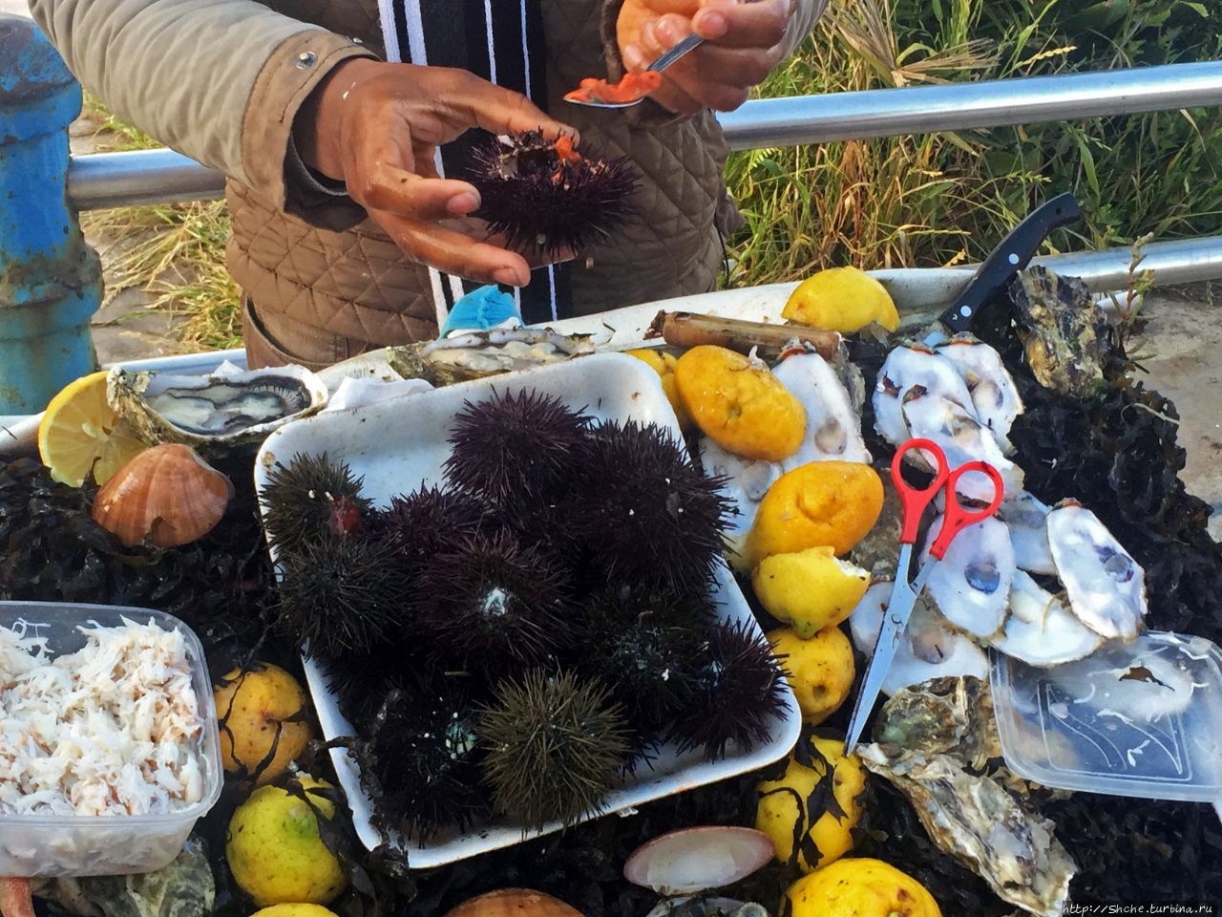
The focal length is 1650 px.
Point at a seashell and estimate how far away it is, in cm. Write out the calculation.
Location: (214, 405)
Opposite edges: (114, 407), (326, 397)
Apparent size = √((326 − 114)² + (407 − 397)²) = 212 px
True size ≈ 14.0 cm
Distance from the camera = focal length × true size / apparent size = 1650 × 14.0 / 212 = 109.0 cm
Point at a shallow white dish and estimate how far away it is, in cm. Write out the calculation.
Location: (417, 459)
Opposite edges: (424, 394), (611, 812)
Apparent size = √((611 − 424)² + (812 − 394)²) = 458 px
True size ≈ 28.8 cm
Distance from the camera = focal length × true size / apparent size = 1650 × 28.8 / 458 = 103.8 cm
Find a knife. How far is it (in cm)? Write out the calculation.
Location: (1003, 265)
Opposite edges: (928, 345), (1070, 193)
Apparent size = √((1070 − 928)² + (345 − 193)²) = 208 px
True size ≈ 15.2 cm
Distance from the camera = focal length × true size / apparent size = 1650 × 15.2 / 208 = 120.6 cm
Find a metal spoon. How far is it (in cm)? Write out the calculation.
Location: (653, 66)
Opposite edges: (575, 104), (703, 39)
Apparent size = √((703 − 575)² + (104 − 39)²) = 144 px
True size ≈ 9.1 cm
Distance from the camera = focal length × true size / apparent size = 1650 × 9.1 / 144 = 104.3 cm
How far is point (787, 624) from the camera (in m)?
0.998
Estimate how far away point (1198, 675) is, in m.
1.006
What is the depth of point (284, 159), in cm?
109.6
